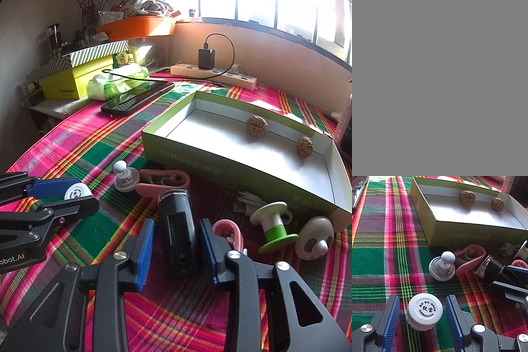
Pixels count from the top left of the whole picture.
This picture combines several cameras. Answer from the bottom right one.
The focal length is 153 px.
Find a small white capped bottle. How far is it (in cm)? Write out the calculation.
Position in the image: (425, 310)
Edge pixels: (408, 304), (439, 320)
Apparent span = √((439 - 408)² + (320 - 304)²) = 35 px
Real span ≈ 2.6 cm
Distance from the camera = focal length · real span / apparent span = 153 · 2.6 / 35 = 11.4 cm
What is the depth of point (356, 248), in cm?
15.9
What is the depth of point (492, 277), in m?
0.15
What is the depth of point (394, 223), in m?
0.20
